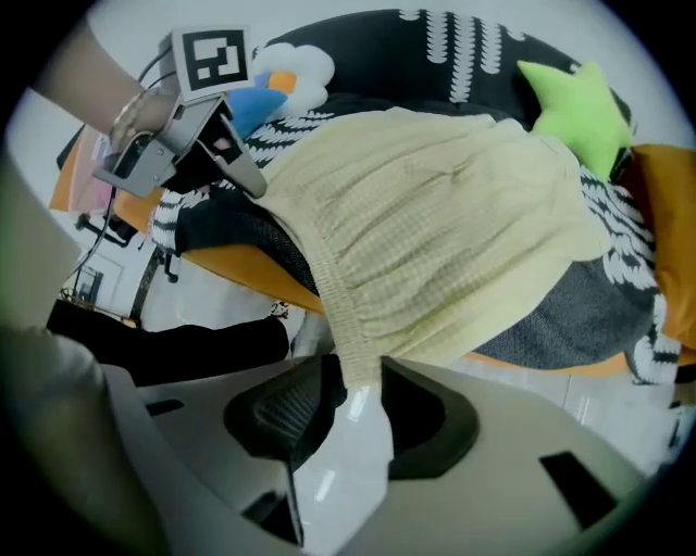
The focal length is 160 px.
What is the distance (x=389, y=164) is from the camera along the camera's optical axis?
0.484 ft

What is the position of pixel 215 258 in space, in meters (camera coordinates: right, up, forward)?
(-0.240, 0.033, 0.245)

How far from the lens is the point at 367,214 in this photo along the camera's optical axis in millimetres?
134

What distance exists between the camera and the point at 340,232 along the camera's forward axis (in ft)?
0.46

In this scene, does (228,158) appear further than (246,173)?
No

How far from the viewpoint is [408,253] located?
12.8 centimetres

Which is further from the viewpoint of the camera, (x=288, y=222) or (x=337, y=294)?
(x=288, y=222)

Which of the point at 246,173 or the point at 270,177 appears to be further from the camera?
the point at 270,177

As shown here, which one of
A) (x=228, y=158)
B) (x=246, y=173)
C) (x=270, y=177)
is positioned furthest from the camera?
(x=270, y=177)

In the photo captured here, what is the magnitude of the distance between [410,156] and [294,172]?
0.14 m

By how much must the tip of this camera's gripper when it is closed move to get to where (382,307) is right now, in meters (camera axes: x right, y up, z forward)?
(0.031, 0.031, 0.012)

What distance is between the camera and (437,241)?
131mm

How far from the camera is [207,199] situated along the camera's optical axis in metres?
0.21

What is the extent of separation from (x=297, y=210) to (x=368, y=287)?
105 millimetres

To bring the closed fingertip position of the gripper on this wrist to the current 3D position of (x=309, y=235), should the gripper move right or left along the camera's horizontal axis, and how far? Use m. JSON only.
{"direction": "left", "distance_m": 0.030}

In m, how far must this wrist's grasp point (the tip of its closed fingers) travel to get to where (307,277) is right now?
0.07

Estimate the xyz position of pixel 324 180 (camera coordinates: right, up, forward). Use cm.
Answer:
(-2.7, 10.1, 15.5)

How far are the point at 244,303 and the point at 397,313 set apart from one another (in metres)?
0.68

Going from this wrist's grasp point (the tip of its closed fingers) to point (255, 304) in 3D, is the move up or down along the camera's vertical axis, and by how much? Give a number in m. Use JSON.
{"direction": "down", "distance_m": 0.053}

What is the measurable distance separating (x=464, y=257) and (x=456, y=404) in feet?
0.37

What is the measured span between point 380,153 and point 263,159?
0.715ft

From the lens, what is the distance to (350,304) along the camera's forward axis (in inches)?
4.82

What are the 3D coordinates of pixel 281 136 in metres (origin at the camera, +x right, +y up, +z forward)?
(-0.143, 0.293, 0.263)

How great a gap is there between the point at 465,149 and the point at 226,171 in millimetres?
254

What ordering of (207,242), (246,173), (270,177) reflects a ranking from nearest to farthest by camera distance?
(246,173) → (270,177) → (207,242)

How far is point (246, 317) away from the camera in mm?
581

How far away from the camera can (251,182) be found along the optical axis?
150 millimetres
